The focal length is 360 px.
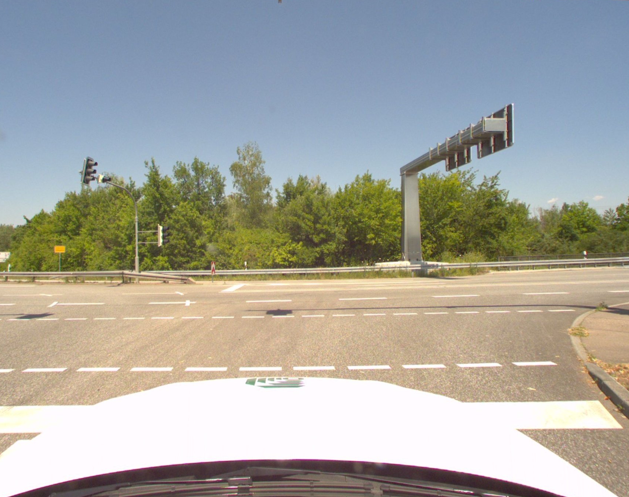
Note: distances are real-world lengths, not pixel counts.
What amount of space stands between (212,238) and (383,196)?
571 inches

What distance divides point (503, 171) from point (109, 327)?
112 ft

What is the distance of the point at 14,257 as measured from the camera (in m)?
45.6

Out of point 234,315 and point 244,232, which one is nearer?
point 234,315

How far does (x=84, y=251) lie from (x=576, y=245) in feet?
315

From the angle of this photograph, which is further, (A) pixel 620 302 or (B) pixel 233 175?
(B) pixel 233 175

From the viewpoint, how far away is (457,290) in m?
13.9

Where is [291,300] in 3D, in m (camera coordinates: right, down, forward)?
(-0.76, 1.60, 11.24)

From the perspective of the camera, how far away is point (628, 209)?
87659mm

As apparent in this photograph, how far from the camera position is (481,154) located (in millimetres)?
20526

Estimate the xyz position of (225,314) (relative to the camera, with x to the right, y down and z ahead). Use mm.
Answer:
(-2146, 1570, 8448)

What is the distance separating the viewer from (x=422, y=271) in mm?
26406

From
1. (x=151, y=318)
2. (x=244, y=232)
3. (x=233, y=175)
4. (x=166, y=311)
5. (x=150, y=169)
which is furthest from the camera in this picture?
(x=233, y=175)

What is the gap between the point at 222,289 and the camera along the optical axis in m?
16.5

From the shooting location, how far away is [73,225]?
122 feet

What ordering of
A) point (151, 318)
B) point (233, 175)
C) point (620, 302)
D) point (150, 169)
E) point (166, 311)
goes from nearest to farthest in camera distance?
point (151, 318), point (166, 311), point (620, 302), point (150, 169), point (233, 175)

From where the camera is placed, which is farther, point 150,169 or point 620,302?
point 150,169

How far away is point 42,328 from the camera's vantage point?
6.87m

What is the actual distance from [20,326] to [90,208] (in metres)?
35.1

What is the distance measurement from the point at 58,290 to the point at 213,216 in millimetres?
18442

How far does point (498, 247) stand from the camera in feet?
110

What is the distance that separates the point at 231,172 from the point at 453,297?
32576 mm

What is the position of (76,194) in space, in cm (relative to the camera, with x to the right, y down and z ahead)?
(-2762, -626, 3839)
